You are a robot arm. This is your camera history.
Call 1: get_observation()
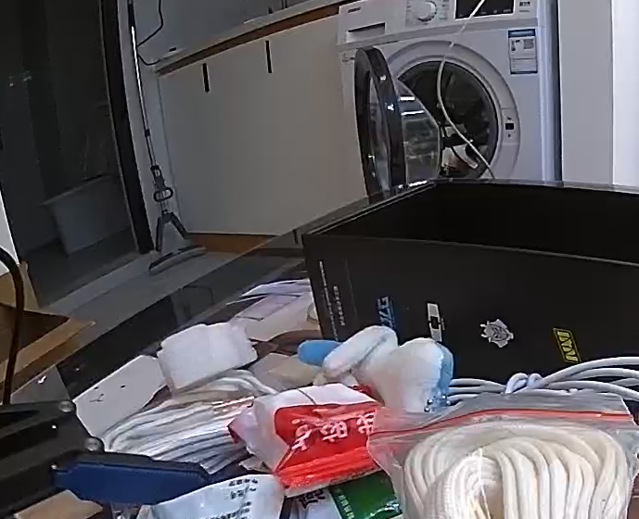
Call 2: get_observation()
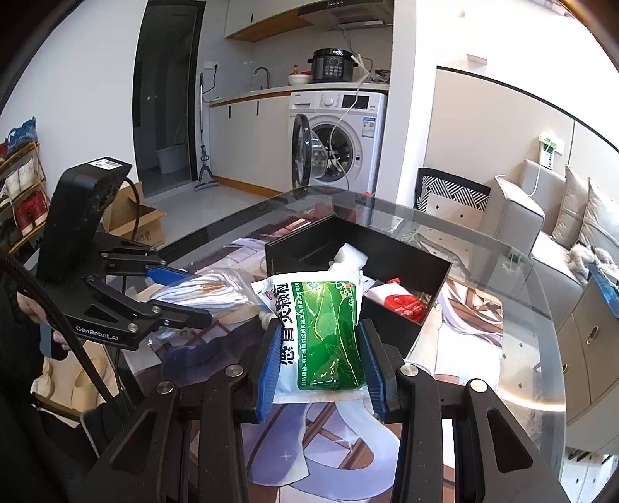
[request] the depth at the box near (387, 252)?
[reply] about 287 millimeters
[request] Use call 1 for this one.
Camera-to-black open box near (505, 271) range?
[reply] about 220 millimeters
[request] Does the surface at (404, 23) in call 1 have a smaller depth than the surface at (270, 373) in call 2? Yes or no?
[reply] no
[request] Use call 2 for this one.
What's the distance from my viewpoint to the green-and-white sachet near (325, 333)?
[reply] about 118 millimeters
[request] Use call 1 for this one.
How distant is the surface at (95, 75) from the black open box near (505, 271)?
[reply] about 2684 millimeters
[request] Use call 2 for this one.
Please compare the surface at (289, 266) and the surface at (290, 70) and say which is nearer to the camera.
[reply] the surface at (289, 266)
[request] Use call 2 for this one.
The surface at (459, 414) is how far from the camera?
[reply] about 61 millimeters
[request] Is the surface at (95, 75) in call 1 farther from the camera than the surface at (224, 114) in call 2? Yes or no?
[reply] yes
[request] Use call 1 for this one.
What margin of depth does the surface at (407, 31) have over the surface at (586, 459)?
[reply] about 1272 millimeters
